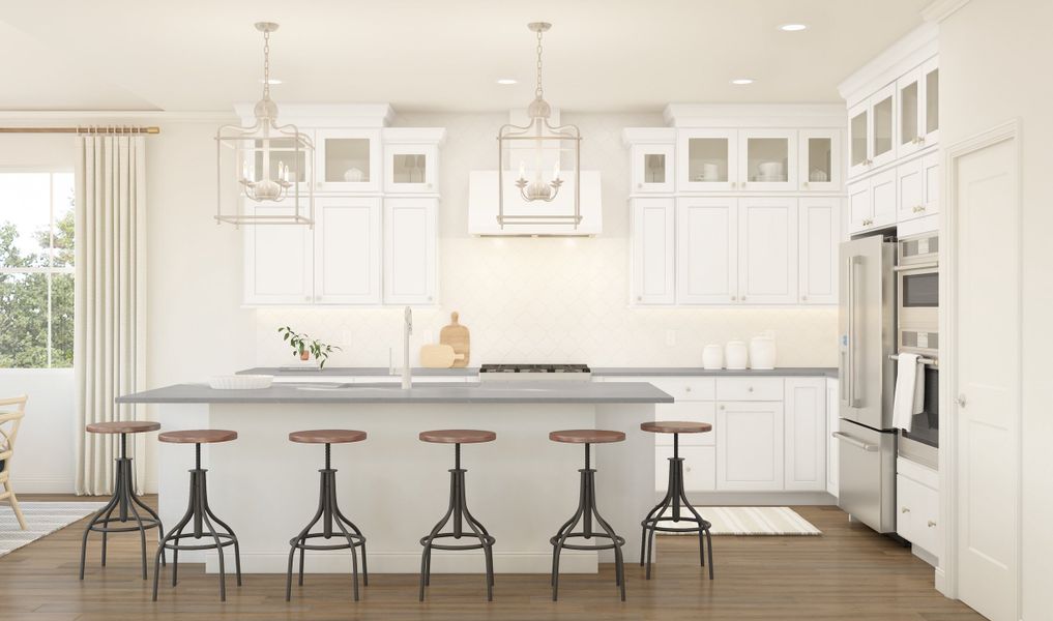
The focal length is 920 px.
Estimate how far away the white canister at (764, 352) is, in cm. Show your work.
Opposite edges: (762, 333), (762, 370)
Real size ≈ 27.5 cm
Apparent size = 370 - 333 = 37 px
Distance from the camera = focal length · real size / apparent size = 920 · 27.5 / 37 = 683.8 cm
